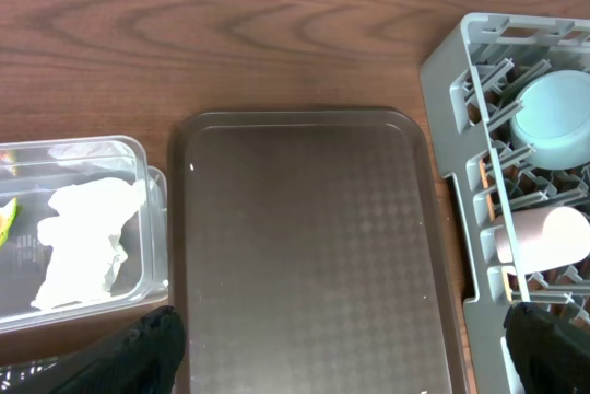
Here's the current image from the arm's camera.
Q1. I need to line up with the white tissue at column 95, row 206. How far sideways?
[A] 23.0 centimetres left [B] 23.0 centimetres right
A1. [A] 23.0 centimetres left

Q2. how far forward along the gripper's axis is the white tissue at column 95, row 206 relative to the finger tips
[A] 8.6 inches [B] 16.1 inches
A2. [A] 8.6 inches

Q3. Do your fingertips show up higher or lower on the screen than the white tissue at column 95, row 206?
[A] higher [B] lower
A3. [B] lower

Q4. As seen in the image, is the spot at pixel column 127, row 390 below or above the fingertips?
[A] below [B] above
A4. [A] below

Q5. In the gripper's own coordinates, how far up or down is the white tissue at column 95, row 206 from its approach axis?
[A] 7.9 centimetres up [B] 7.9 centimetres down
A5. [B] 7.9 centimetres down

